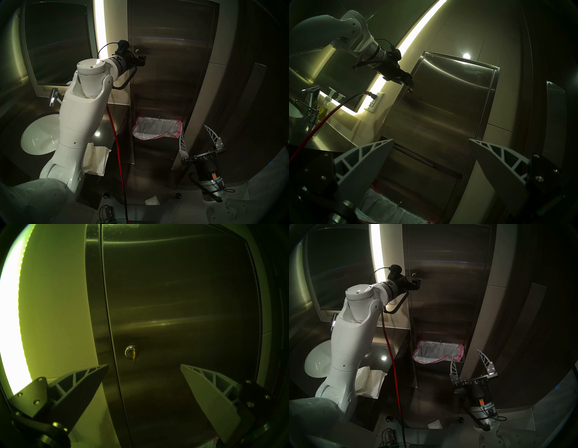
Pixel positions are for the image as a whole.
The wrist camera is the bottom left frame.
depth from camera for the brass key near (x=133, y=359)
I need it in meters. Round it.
0.17 meters
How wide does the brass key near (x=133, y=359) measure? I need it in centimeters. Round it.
2 centimeters
